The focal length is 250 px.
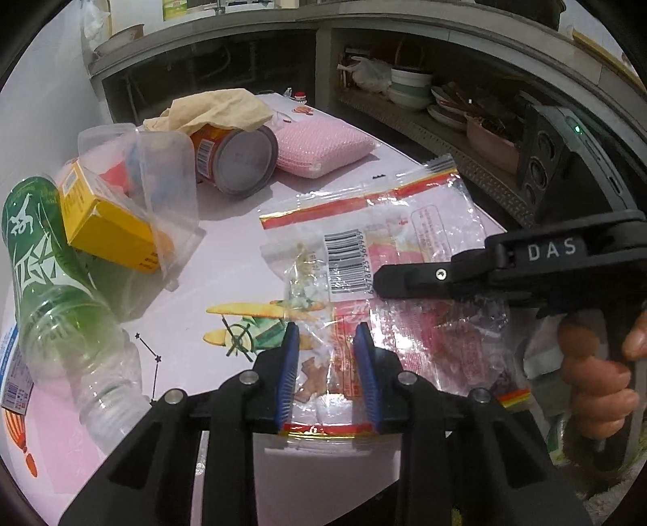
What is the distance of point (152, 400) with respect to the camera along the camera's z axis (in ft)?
0.322

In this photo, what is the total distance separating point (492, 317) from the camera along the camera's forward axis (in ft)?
0.405

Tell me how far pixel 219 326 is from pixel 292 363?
0.188 ft

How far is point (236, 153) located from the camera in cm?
16.2

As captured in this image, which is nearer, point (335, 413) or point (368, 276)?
point (335, 413)

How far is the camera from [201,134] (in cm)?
14.5

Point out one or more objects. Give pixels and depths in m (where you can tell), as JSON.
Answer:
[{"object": "desk", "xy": [227, 259], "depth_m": 0.157}, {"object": "clear snack wrapper", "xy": [387, 251]}]

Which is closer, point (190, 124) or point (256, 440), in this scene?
point (256, 440)

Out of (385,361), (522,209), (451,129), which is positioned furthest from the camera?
(451,129)

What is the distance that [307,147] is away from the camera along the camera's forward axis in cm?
19.3

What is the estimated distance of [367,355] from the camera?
0.305 feet

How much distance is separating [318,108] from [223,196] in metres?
1.023

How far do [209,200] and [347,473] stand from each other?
0.220 m

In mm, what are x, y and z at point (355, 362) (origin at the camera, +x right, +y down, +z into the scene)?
(16, 44, 116)

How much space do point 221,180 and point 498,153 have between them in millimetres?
638

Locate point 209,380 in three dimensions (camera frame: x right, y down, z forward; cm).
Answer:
(-5.9, 5.6, 11.0)

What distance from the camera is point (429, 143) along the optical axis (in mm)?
609

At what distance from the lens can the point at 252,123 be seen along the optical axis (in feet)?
0.473
